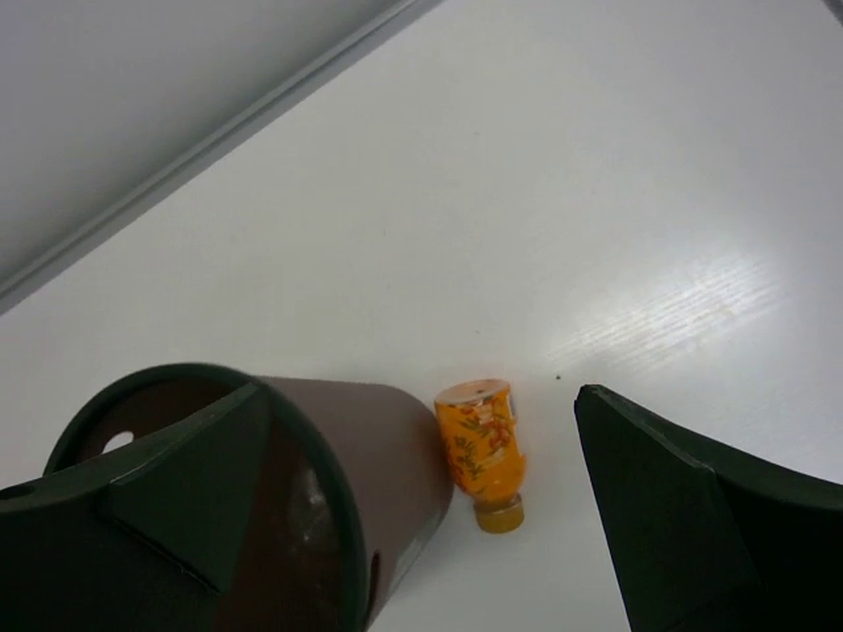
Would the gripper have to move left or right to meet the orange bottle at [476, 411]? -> Right
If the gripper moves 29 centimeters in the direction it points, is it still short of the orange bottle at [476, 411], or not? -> No
